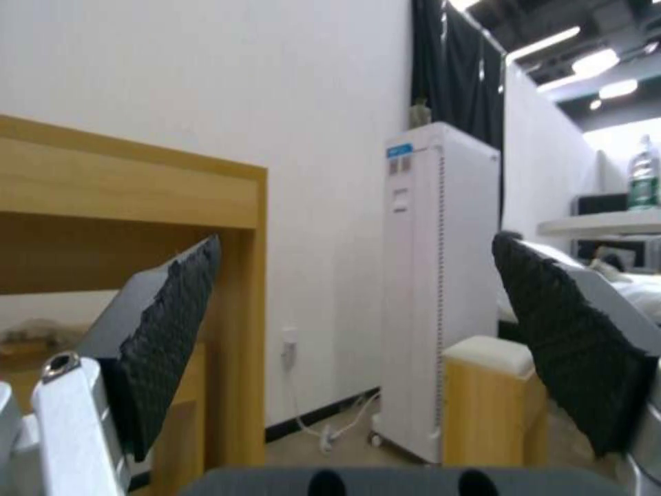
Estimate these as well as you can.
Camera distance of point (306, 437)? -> 156.8 cm
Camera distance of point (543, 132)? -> 407.3 cm
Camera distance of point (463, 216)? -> 138.4 cm
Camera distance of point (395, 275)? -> 143.2 cm
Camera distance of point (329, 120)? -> 176.4 cm
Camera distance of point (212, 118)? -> 133.5 cm
